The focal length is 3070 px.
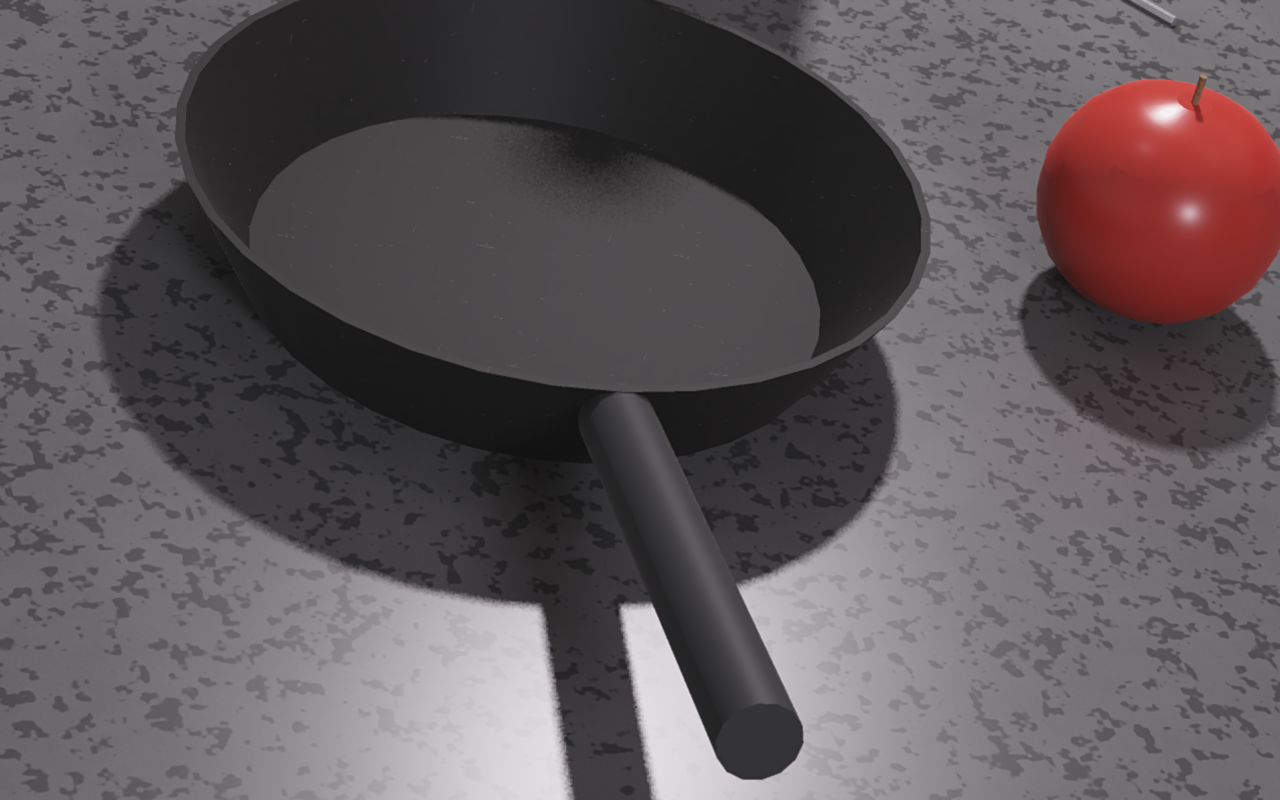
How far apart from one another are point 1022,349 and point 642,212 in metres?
0.134

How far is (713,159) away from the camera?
1.054 m

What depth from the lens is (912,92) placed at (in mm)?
1136

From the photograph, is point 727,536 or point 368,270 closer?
point 727,536

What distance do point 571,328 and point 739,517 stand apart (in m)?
0.095

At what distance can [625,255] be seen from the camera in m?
1.005

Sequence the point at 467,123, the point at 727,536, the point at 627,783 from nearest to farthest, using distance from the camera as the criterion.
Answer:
1. the point at 627,783
2. the point at 727,536
3. the point at 467,123

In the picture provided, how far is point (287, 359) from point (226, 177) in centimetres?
7.3

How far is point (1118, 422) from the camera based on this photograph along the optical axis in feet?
3.235

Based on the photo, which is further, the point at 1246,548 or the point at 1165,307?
the point at 1165,307

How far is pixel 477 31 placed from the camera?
105.5 centimetres

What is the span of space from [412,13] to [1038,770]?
0.361 metres

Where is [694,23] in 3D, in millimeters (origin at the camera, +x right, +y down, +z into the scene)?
(19, -130, 1057)

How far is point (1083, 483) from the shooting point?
955 mm

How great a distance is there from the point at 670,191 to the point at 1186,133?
174mm

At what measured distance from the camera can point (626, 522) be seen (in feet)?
2.695

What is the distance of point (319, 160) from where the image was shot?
3.337 feet

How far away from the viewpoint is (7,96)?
3.352ft

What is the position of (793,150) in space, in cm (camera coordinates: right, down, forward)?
(5.2, -8.4, 103.8)

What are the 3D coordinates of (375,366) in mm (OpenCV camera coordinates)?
(-77, -10, 890)

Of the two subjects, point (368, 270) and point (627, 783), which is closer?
point (627, 783)

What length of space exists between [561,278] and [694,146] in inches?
3.76

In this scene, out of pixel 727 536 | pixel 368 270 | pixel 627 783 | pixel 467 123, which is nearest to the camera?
pixel 627 783
